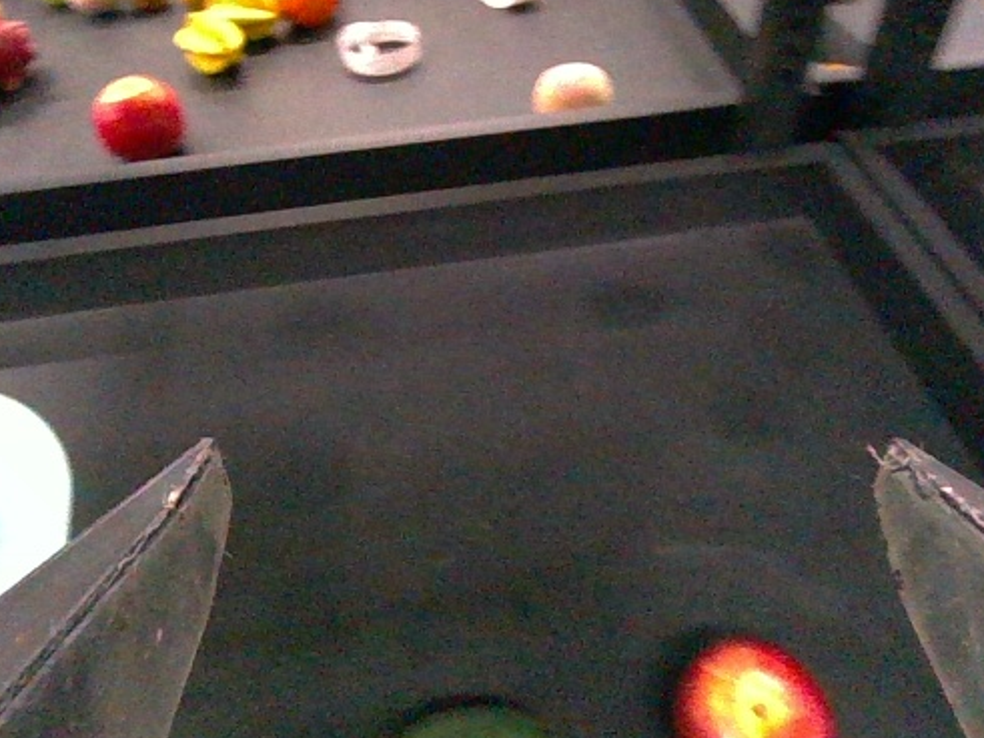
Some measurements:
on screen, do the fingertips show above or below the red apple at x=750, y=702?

above

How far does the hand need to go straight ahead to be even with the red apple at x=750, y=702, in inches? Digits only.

6.4

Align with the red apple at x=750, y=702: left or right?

right

